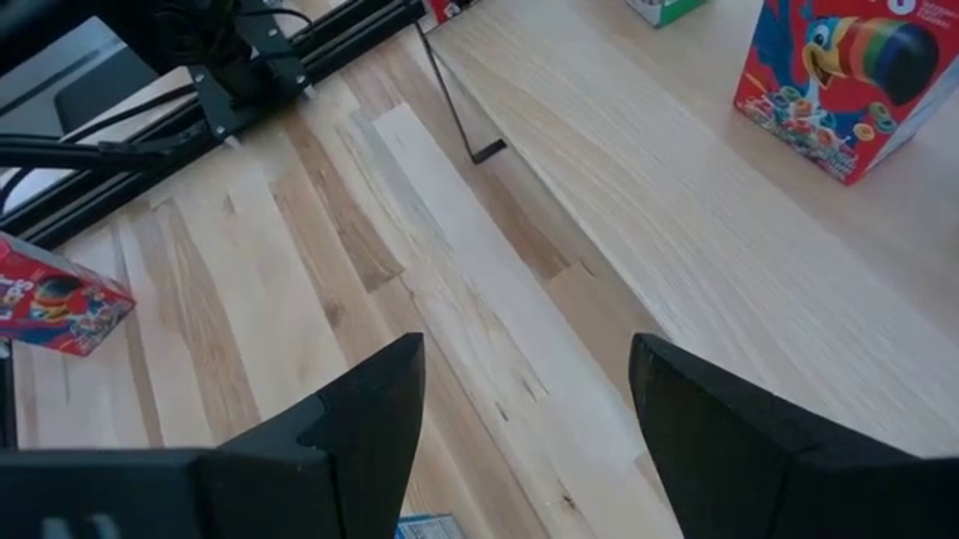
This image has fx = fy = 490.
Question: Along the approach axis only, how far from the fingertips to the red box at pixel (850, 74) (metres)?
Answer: 0.115

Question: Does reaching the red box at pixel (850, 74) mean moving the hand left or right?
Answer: right

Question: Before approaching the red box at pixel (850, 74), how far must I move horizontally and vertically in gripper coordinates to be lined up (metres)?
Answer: right by 0.138, then up by 0.063

